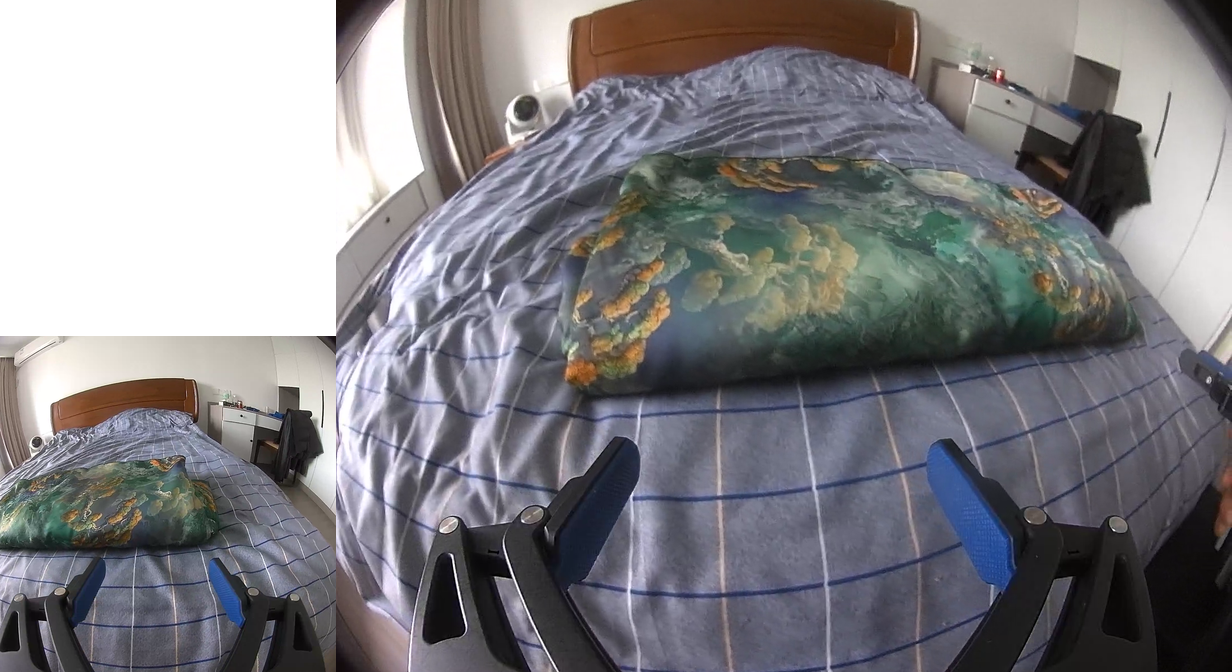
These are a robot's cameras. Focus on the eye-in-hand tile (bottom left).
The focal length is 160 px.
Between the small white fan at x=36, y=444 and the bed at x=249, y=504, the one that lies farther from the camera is the small white fan.
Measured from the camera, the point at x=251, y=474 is 44 centimetres away.
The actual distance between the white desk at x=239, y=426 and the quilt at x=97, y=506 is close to 177 centimetres.
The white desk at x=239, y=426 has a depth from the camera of 148 centimetres.
